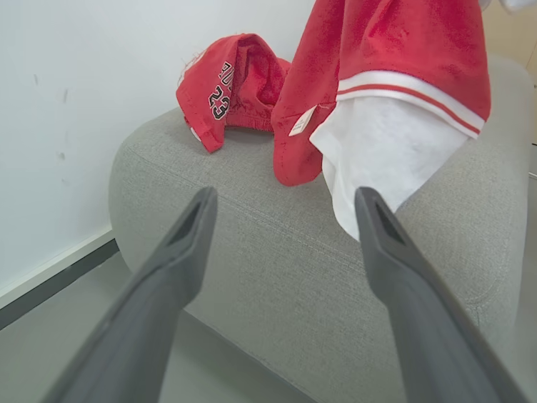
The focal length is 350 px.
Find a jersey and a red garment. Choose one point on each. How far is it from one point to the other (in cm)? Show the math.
Jersey: pixel (396, 43), depth ≈ 24.4 cm
Red garment: pixel (233, 85), depth ≈ 44.1 cm
Difference in the image plane ≈ 14.9 cm
Depth difference = 44.1 − 24.4 = 19.7 cm
Straight-line distance = √(difference in the image plane² + depth difference²) = √(14.9² + 19.7²) = 24.7 cm
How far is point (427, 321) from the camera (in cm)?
7.1
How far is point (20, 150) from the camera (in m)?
0.510
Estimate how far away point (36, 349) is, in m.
0.547
